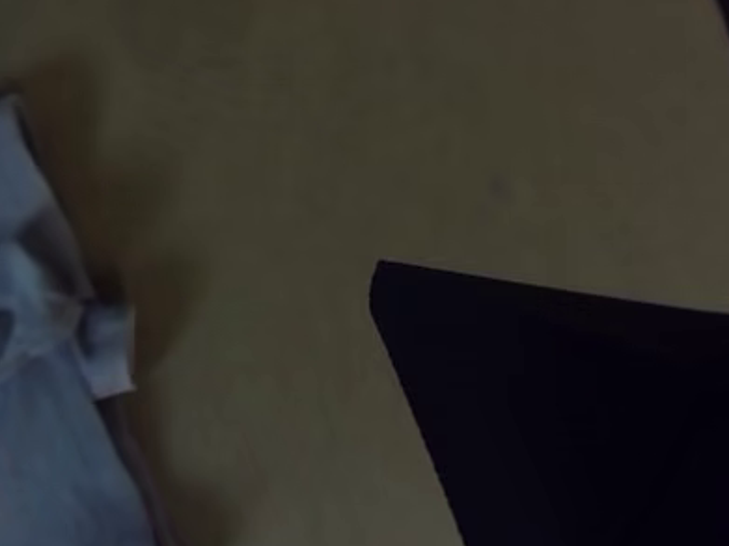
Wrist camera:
Give me the range from the camera to point x=235, y=101. Tell me briefly. Answer: Looking through the camera, point x=235, y=101 is about 0.217 metres away.
I'd like the distance from the camera to point x=137, y=183. Tell me briefly. Answer: Point x=137, y=183 is at a depth of 0.213 metres.
Next: point x=340, y=295 or point x=459, y=433, which is closer to the camera? Tell me briefly. Answer: Depth-wise, of point x=340, y=295 and point x=459, y=433, the nearer is point x=459, y=433.
Based on this photo, what's the distance between point x=245, y=515 and point x=235, y=101? Tell me briefly. Answer: Point x=245, y=515 and point x=235, y=101 are 0.155 metres apart.
